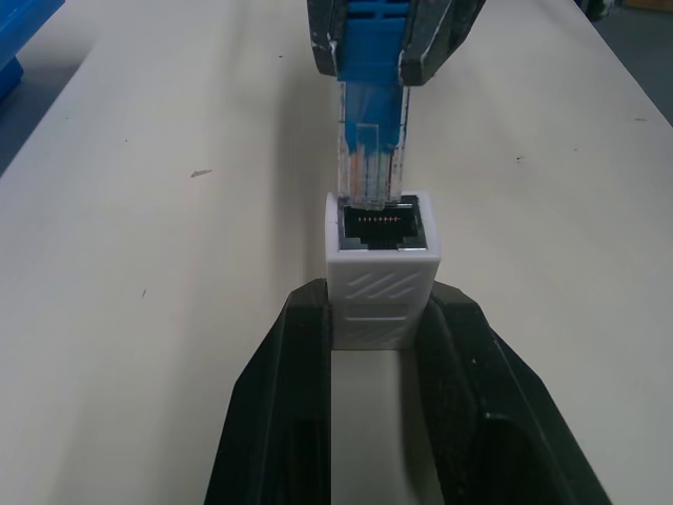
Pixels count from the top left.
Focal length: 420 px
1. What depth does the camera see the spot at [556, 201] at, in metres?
0.118
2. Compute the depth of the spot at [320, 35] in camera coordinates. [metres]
0.065
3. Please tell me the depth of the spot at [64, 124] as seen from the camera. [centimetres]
14.7
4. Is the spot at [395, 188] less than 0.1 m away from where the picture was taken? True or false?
True
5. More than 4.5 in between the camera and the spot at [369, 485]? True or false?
False
